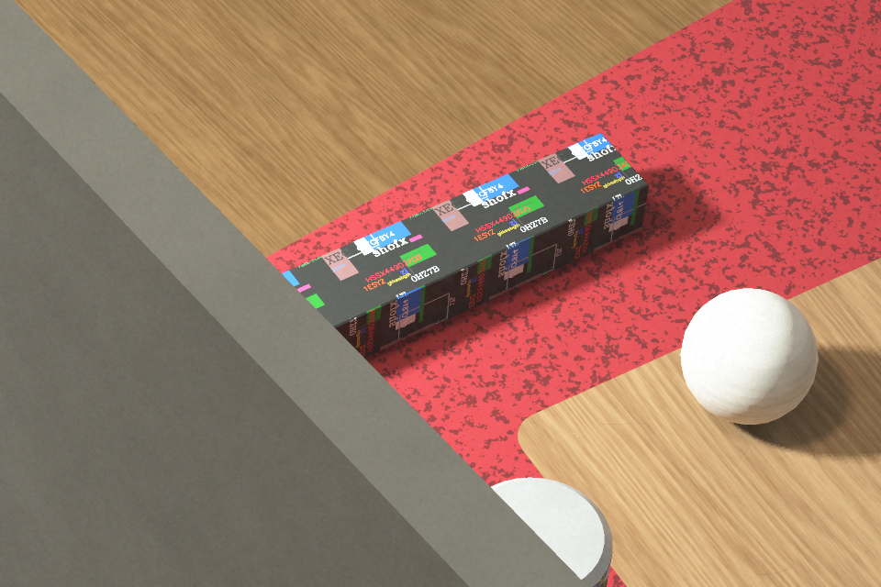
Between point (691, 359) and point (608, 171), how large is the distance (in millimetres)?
134

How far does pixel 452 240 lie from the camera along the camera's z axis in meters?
1.39

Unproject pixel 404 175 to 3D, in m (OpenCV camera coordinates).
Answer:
(-0.036, -0.116, 2.728)

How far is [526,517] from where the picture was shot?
3.856ft

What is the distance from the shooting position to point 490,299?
141.3cm

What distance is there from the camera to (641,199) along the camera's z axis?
1.43 meters

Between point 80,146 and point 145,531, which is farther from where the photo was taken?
point 145,531

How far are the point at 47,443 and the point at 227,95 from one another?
6.706 ft

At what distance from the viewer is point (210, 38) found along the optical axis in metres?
2.84

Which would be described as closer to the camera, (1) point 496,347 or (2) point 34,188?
(2) point 34,188

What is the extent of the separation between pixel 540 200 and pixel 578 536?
0.28m

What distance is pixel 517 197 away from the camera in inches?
55.58

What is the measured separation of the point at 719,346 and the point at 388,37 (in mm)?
1565

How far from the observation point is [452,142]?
276.0cm

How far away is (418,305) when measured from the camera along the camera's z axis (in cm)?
137.8

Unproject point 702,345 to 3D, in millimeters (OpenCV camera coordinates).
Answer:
(126, 25, 1332)

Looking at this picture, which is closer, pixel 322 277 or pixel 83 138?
pixel 83 138
